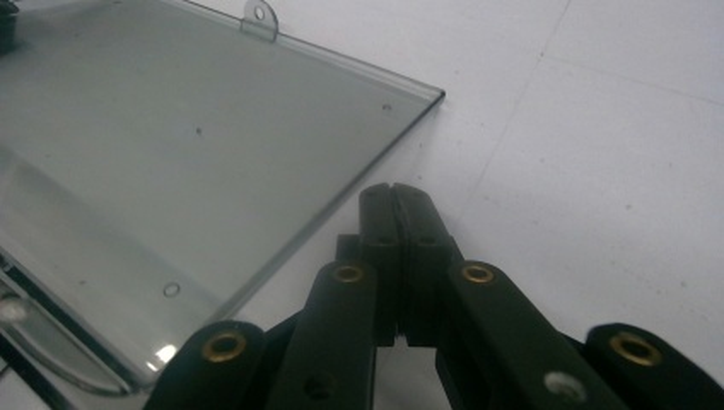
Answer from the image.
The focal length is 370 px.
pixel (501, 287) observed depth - 2.7 inches
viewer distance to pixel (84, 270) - 4.5 inches
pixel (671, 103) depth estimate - 5.2 inches
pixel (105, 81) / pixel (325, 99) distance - 3.9 inches
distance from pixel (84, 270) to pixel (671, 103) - 8.1 inches
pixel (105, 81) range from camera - 6.2 inches
